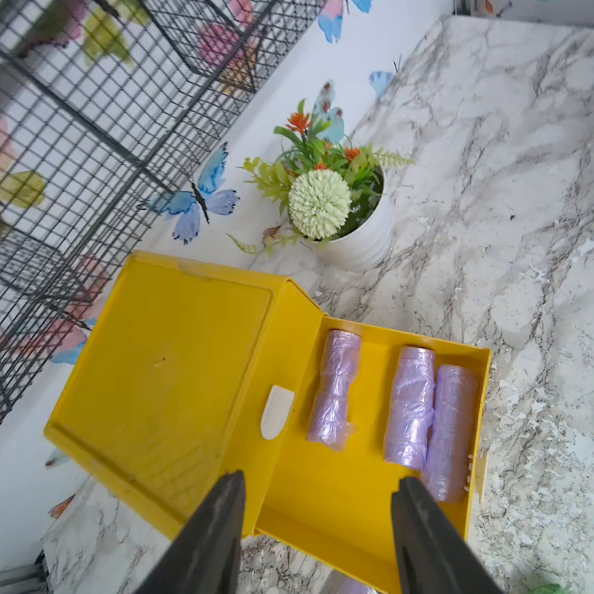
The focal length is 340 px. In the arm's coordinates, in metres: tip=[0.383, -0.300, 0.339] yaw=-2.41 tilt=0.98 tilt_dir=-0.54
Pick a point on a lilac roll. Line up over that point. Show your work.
Lilac roll: pixel (330, 428)
Going straight down, the gripper lands at: (435, 475)
Offset right in the image ~ -0.076 m
Offset up in the image ~ 0.038 m
Image right, in the arm's axes = (cos(yaw), sin(yaw)) = (cos(-2.41), sin(-2.41)) = (-0.744, -0.668)
Image up, in the arm's axes = (-sin(yaw), cos(yaw)) = (0.668, -0.744)
Move = offset right * image right + offset up * image up = -0.076 * (-0.744, -0.668) + 0.038 * (0.668, -0.744) = (0.082, 0.022) m
New position = tip + move = (0.383, -0.300) + (0.082, 0.022) = (0.465, -0.278) m
Length of the move = sqrt(0.082**2 + 0.022**2) = 0.085 m
Already lined up (within 0.02 m)? 0.085 >= 0.02, so no
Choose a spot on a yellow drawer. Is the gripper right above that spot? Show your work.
Yellow drawer: pixel (206, 333)
Going straight down, the gripper lands at: (435, 475)
Offset right in the image ~ -0.136 m
Offset up in the image ~ 0.097 m
Image right, in the arm's axes = (cos(yaw), sin(yaw)) = (cos(-2.41), sin(-2.41)) = (-0.744, -0.668)
Image up, in the arm's axes = (-sin(yaw), cos(yaw)) = (0.668, -0.744)
Move = offset right * image right + offset up * image up = -0.136 * (-0.744, -0.668) + 0.097 * (0.668, -0.744) = (0.166, 0.019) m
New position = tip + move = (0.383, -0.300) + (0.166, 0.019) = (0.549, -0.281) m
Length of the move = sqrt(0.166**2 + 0.019**2) = 0.167 m
Lined up (within 0.02 m)? 0.167 >= 0.02, so no
